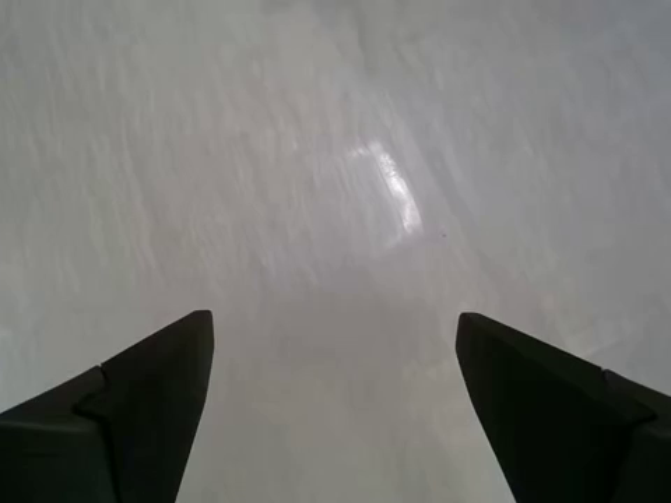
Distance of the point at 252,260 from the lens? Report lengths in mm. Roughly is fine.
Answer:
238 millimeters, roughly.
How much distance separates the camera from the point at 32,295? Report lengths in mm. Roughly is fine.
Answer:
Close to 236 millimeters.
Estimate depth: the point at 316,259. Report lengths in mm. Roughly is fine.
Answer:
Its depth is about 237 millimeters.
Estimate how far from the lens the point at 505,180 is. Report lengths in mm. Roughly is fine.
Answer:
Estimated at 241 millimeters.
What is the distance between the camera and the point at 501,101? Report lengths in mm. Roughly is fine.
Answer:
246 millimeters from the camera.
